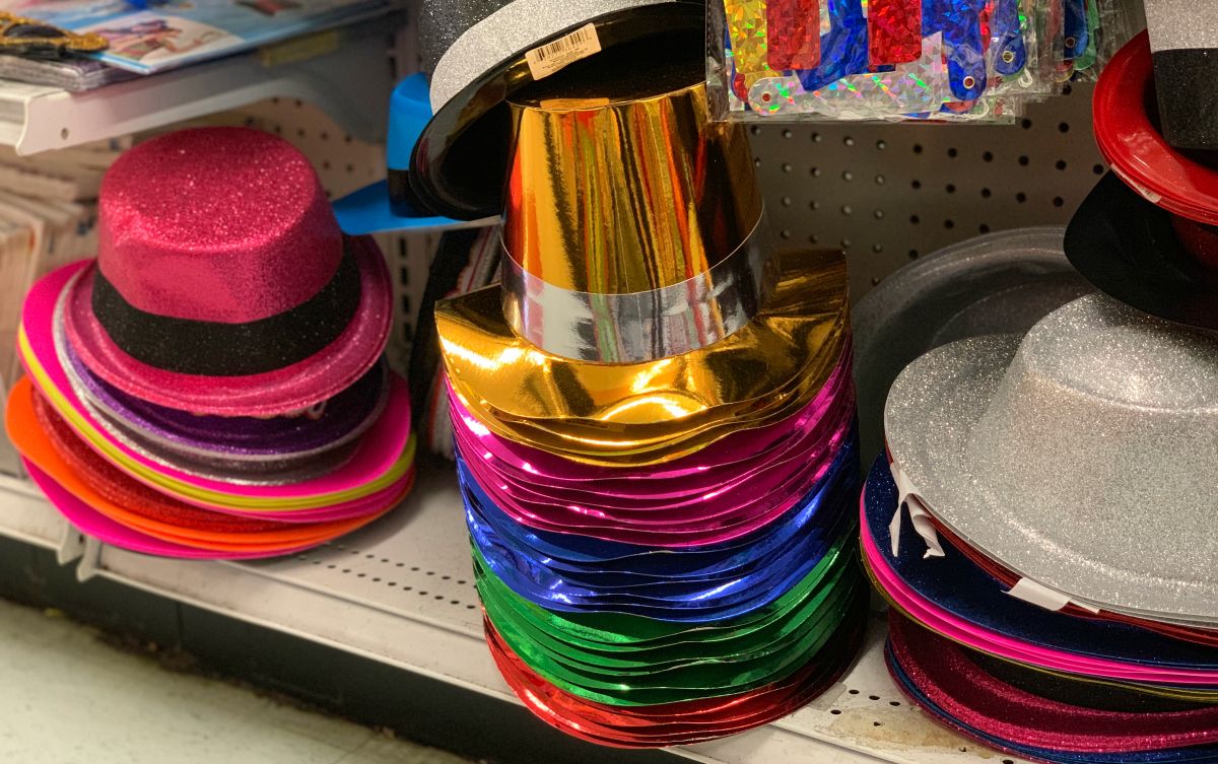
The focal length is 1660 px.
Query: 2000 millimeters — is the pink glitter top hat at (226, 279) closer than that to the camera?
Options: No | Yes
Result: Yes
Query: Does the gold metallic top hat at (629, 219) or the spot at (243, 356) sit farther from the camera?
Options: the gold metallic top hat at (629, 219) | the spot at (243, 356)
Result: the spot at (243, 356)
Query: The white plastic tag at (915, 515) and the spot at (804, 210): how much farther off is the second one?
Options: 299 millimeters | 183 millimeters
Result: 299 millimeters
